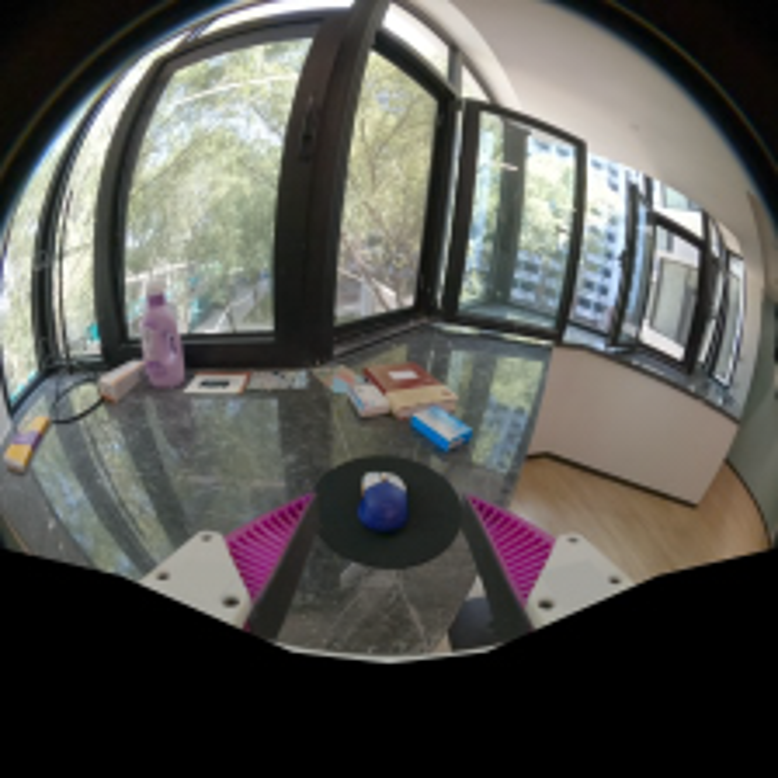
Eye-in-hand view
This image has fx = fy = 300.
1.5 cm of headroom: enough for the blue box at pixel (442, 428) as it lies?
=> no
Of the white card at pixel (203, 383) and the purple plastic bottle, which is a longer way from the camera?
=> the white card
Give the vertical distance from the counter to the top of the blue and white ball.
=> about 4.6 cm
